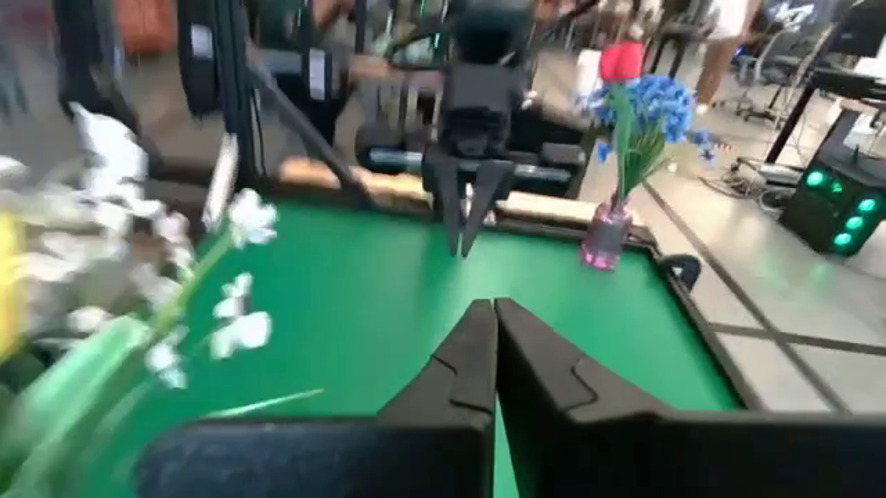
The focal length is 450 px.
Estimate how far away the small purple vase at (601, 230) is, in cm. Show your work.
Physical size: about 6.0 cm
Endpoints: (588, 226), (624, 239)
Apparent size = sqrt((624 - 588)^2 + (239 - 226)^2) = 38 px
Distance = focal length * physical size / apparent size = 450 * 6.0 / 38 = 71.1 cm
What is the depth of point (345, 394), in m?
0.486
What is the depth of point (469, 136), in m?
0.357
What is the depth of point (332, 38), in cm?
209.8
